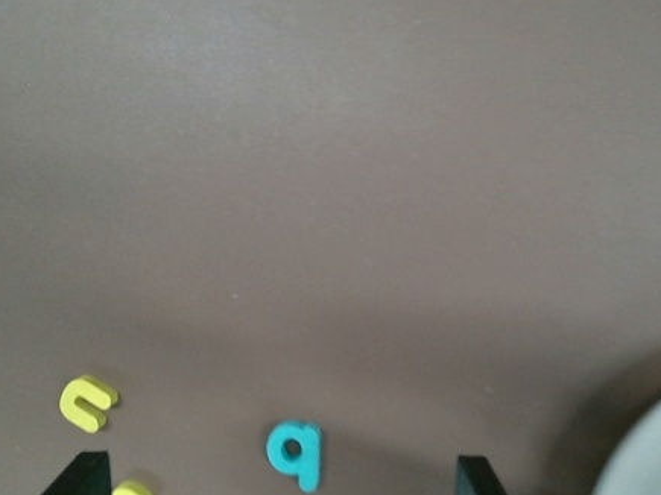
The surface at column 249, row 53 has a depth from the camera of 27 centimeters.
The actual distance between the surface at column 544, row 439 and the surface at column 566, row 29 is close to 18 centimeters.
The distance from the surface at column 64, row 122 to the surface at column 249, row 53 is 10 centimeters.
The surface at column 590, row 205 lies at roughly 26 centimeters from the camera.
The surface at column 566, row 29 has a depth from the camera of 26 centimeters.
The camera depth at the surface at column 544, row 439 is 27 centimeters.
